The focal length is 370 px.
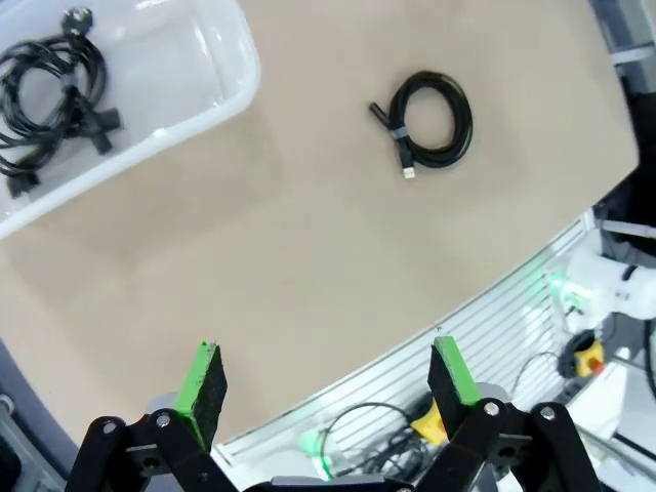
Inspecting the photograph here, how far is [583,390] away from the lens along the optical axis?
2.759 feet

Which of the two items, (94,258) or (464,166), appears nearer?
(94,258)

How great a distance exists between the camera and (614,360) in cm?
85.2

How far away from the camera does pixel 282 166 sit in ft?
1.33

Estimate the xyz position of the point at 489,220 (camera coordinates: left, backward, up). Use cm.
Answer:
(-23.7, -50.3, 4.7)

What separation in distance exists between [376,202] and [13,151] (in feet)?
1.43

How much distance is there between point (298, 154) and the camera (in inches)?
16.07

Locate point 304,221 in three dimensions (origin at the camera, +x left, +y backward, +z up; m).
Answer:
(0.024, -0.422, 0.036)

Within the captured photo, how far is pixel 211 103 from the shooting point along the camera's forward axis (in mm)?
364

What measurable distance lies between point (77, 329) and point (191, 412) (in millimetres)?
360

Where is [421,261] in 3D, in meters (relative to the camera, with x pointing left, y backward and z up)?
(-0.125, -0.476, -0.011)

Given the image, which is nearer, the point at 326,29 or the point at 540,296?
the point at 326,29

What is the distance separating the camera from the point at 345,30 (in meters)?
0.40

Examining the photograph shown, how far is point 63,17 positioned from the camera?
259 mm

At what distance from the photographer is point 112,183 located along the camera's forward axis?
350mm

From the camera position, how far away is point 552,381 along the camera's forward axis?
33.37 inches

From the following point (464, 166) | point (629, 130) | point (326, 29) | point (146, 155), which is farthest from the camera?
point (629, 130)

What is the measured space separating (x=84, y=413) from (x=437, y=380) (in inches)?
17.70

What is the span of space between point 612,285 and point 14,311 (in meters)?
1.05

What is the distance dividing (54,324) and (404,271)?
0.44m

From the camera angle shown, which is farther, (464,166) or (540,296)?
(540,296)

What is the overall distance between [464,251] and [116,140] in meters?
0.46

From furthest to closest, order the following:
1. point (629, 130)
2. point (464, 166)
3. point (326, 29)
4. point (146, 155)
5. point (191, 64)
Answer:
1. point (629, 130)
2. point (464, 166)
3. point (326, 29)
4. point (191, 64)
5. point (146, 155)
